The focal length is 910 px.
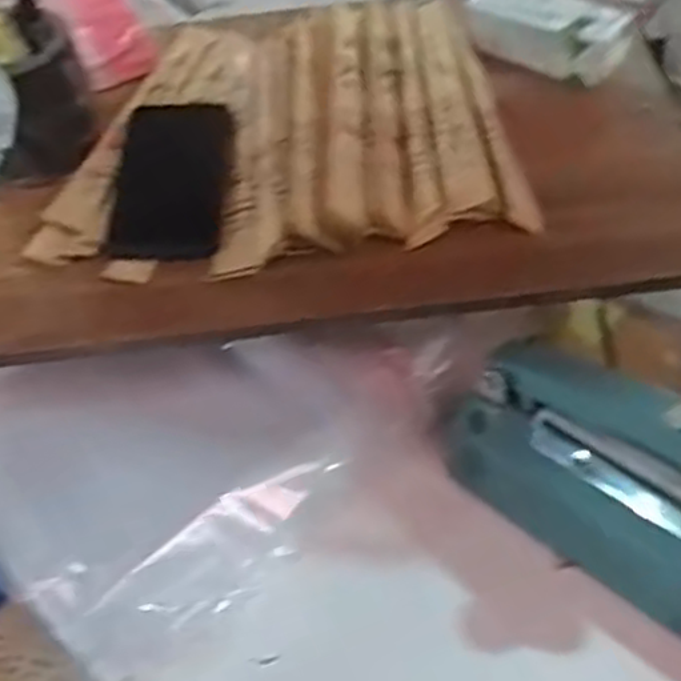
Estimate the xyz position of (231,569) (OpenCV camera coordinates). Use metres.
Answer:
(-0.069, 0.146, 0.573)

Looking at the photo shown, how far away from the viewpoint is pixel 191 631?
1.892ft

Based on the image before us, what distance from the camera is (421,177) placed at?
2.087ft

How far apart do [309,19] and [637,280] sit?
0.419 m

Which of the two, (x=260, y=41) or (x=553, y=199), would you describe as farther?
(x=260, y=41)

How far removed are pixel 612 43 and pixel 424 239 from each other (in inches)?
10.01

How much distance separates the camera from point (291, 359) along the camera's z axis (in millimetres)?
652

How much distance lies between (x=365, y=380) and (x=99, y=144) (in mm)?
297

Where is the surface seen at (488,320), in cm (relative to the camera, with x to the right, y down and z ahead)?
(10.9, -1.4, 66.7)

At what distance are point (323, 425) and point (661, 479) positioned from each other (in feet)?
0.739

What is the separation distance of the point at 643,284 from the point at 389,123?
0.741ft

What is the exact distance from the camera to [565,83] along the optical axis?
2.437 feet

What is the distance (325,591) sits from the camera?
616 mm

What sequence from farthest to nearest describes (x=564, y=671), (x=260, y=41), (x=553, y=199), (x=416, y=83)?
(x=260, y=41) > (x=416, y=83) > (x=553, y=199) > (x=564, y=671)

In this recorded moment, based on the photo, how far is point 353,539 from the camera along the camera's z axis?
0.648m

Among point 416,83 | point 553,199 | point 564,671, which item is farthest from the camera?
point 416,83

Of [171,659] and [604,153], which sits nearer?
[171,659]

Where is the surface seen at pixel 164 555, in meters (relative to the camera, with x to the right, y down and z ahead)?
(-0.108, 0.133, 0.561)

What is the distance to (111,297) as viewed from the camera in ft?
2.087

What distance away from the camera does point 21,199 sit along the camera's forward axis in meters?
0.738

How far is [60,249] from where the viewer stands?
680 millimetres

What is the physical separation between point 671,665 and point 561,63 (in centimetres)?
46.1

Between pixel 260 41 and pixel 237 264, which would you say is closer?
pixel 237 264
